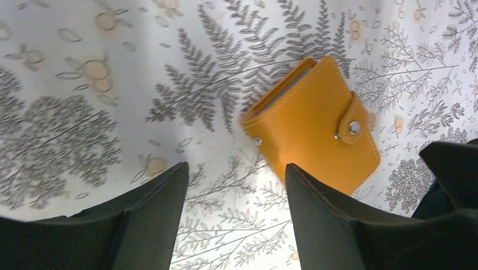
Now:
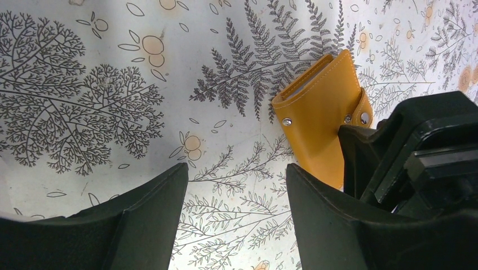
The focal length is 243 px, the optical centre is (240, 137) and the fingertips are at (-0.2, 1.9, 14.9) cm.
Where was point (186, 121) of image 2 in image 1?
[145, 143]
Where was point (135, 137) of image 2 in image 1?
[89, 166]
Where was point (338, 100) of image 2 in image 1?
[324, 107]
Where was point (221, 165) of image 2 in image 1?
[193, 185]
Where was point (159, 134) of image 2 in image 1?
[117, 160]
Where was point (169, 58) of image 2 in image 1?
[117, 81]
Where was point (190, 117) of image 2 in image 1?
[150, 139]
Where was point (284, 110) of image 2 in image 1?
[257, 127]
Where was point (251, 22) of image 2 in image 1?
[209, 29]
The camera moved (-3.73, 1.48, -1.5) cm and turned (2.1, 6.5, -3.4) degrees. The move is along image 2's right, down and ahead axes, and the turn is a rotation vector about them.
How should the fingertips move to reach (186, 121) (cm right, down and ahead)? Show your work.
Match in image 1: (145, 143)
Lens distortion: small
Corrected for the turn = (145, 143) rotated by (-2.1, -6.5, 3.4) degrees = (111, 146)
Parallax in x = 111 − 186 = -75 px
Pixels from centre = 111 − 240 = -129 px
Depth = (focal length × move right − pixels from centre × move ahead) / parallax = (243 × (-3.73) − (-129) × (-1.5)) / (-75) = (-906.39 − 193.5) / (-75) = -1099.89 / (-75) = 14.7 cm
Right of the camera = (x − centre x) × depth / focal length = (186 − 240) × 14.7 / 243 = -3.3 cm
Down from the camera = (y − centre y) × depth / focal length = (121 − 137) × 14.7 / 243 = -1.0 cm
From the fingertips = (right, down, depth) − fingertips = (-3.3, -1.0, 14.7) − (-0.2, 1.9, 14.9) = (-3.1, -2.9, -0.2) cm
Between the fingers? no
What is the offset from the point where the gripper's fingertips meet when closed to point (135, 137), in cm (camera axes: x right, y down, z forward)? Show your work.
Match in image 1: (89, 166)
Lens distortion: small
Corrected for the turn = (89, 166) rotated by (-2.1, -6.5, 3.4) degrees = (45, 167)
Parallax in x = 45 − 135 = -90 px
Pixels from centre = 45 − 240 = -195 px
Depth = (focal length × move right − pixels from centre × move ahead) / parallax = (243 × (-3.73) − (-195) × (-1.5)) / (-90) = (-906.39 − 292.5) / (-90) = -1198.89 / (-90) = 13.3 cm
Right of the camera = (x − centre x) × depth / focal length = (135 − 240) × 13.3 / 243 = -5.7 cm
Down from the camera = (y − centre y) × depth / focal length = (137 − 137) × 13.3 / 243 = 0.0 cm
From the fingertips = (right, down, depth) − fingertips = (-5.7, 0.0, 13.3) − (-0.2, 1.9, 14.9) = (-5.5, -1.9, -1.6) cm
Between the fingers? no
